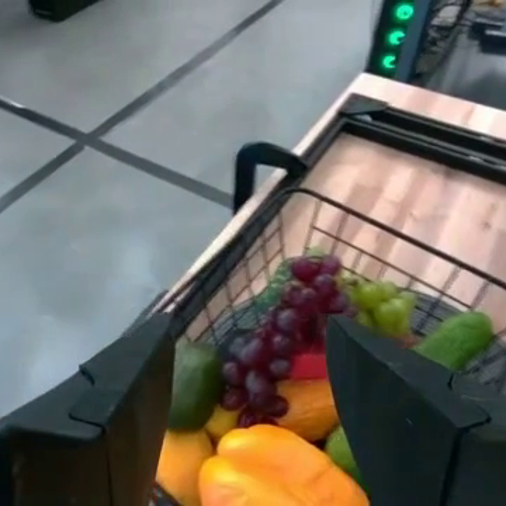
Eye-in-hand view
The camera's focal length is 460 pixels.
Where does the green fruit at x=193, y=401 sit laterally compared with the fingertips?
=> 1.1 inches left
Before grasping the cucumber at x=461, y=338, does the gripper need to go left? Write 1 for yes and 0 for no.
=> 0
I'd like to know the vertical offset, gripper frame, from my fingers' line to the cucumber at x=461, y=338.
=> 4.6 inches down
Which vertical way does the arm shift, in its camera's picture, to aim straight at the green fruit at x=193, y=401?
=> down
